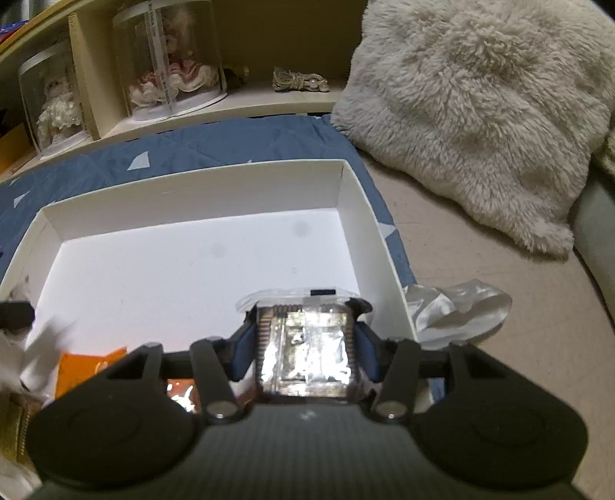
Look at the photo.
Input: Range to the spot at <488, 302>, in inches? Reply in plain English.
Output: In this image, the depth of the spot at <488, 302> is roughly 7 in.
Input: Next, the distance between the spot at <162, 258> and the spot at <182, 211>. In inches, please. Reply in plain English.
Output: The spot at <162, 258> and the spot at <182, 211> are 2 in apart.
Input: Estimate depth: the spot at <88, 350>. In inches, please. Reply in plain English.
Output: In camera coordinates, the spot at <88, 350> has a depth of 6 in.
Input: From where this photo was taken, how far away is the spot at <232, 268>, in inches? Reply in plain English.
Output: From where the picture was taken, the spot at <232, 268> is about 8 in away.
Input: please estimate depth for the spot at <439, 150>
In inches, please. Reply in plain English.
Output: The picture puts the spot at <439, 150> at a depth of 10 in.
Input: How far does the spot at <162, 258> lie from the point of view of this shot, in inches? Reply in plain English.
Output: The spot at <162, 258> is at a depth of 8 in.
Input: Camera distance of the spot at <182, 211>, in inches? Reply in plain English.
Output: The z-distance from the camera to the spot at <182, 211> is 9 in.
